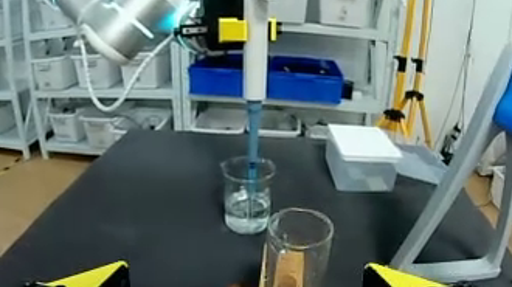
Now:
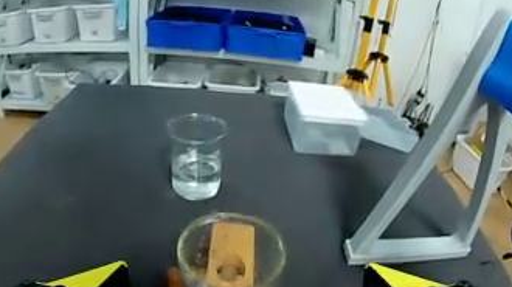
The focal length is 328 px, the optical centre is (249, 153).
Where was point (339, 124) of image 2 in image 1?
[376, 162]
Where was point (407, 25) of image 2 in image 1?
[439, 61]
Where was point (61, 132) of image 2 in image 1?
[114, 172]
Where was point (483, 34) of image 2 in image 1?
[494, 69]
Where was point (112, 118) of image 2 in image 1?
[165, 161]
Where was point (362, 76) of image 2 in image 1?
[399, 116]
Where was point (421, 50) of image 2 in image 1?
[455, 85]
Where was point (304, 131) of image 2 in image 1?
[345, 170]
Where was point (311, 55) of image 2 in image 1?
[349, 97]
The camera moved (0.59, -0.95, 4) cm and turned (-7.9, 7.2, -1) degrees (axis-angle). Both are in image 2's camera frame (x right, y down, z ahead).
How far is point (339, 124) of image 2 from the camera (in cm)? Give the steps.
Match in image 1: (376, 162)
Lens distortion: too large to triangulate
Depth: about 45.7 cm
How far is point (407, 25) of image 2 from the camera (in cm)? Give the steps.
Match in image 1: (439, 61)
Lens distortion: too large to triangulate
Depth: about 207.7 cm
